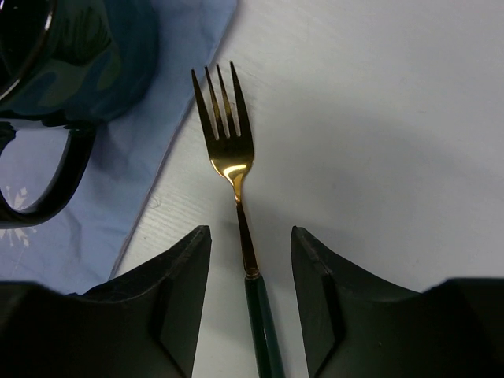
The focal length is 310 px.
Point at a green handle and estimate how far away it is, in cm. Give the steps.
Pixel: (268, 357)
Opposite edges: (252, 330), (273, 325)
Apparent span = √((273 − 252)² + (330 − 325)²) = 22 px
Real span ≈ 1.2 cm
Depth = focal length × real span ÷ apparent span = 310 × 1.2 ÷ 22 = 16.9 cm
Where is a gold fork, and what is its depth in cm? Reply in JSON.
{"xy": [230, 153], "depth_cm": 15.8}
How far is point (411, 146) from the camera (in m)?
0.158
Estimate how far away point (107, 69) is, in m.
0.115
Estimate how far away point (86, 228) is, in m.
0.166
